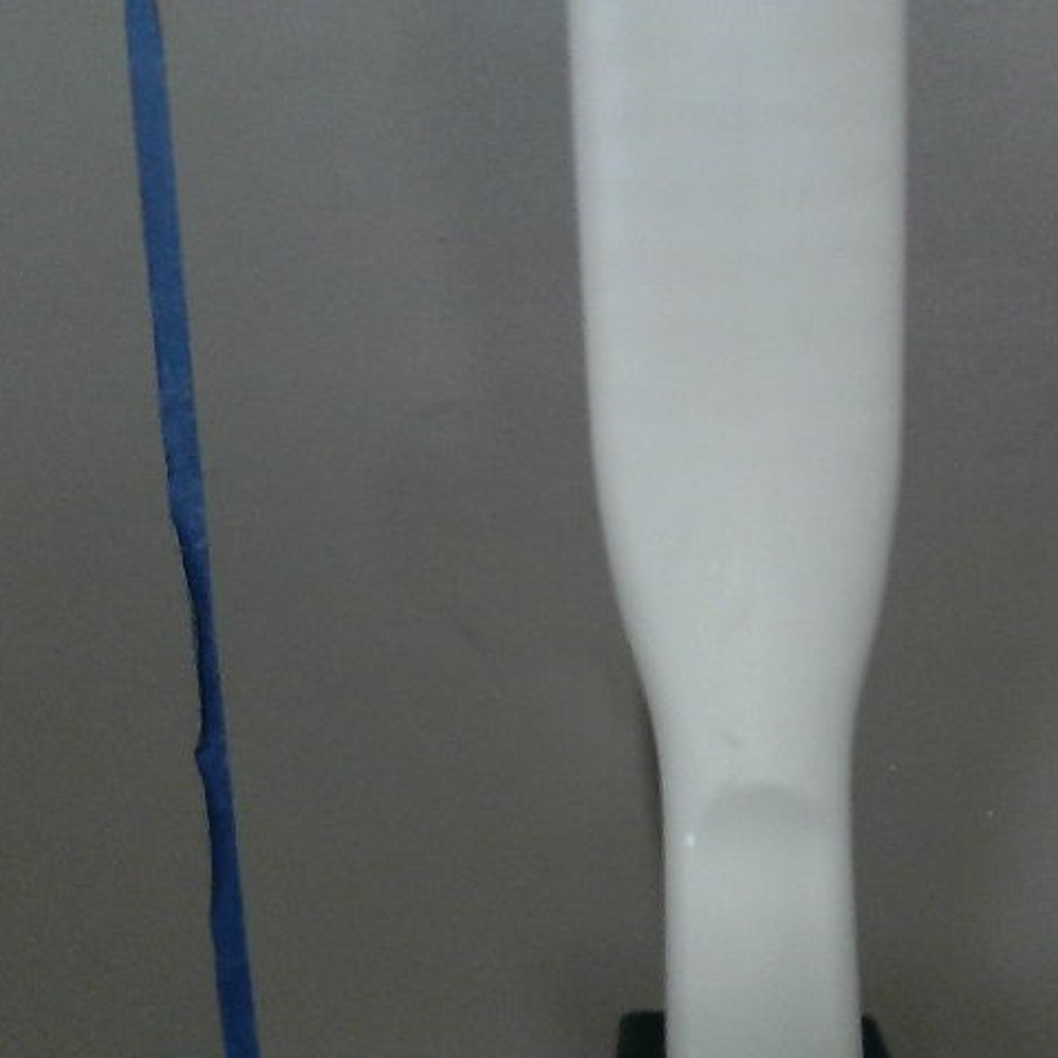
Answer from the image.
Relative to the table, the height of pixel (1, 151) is 0.000 meters.
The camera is 0.252 meters above the table.
